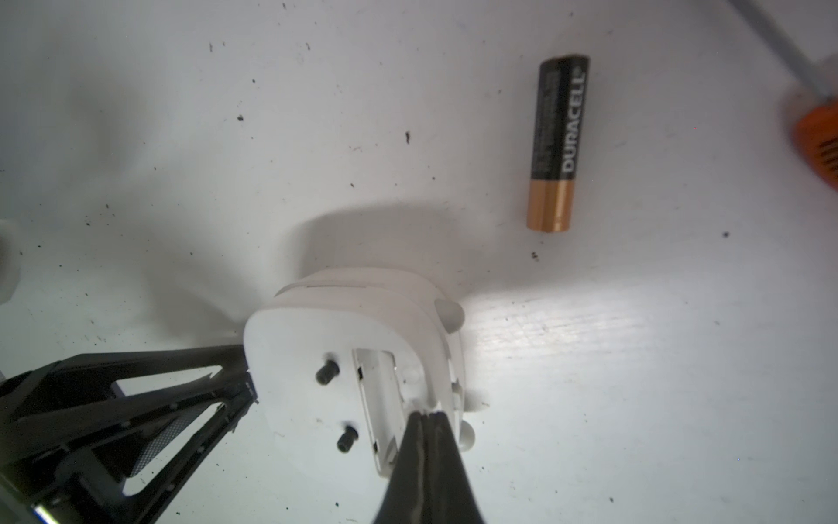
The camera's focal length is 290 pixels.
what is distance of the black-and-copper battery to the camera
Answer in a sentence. From where the picture was taken, the black-and-copper battery is about 8.4 cm away.
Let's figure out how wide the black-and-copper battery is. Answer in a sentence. To fit around the black-and-copper battery, the fingers should spread 1.3 cm.
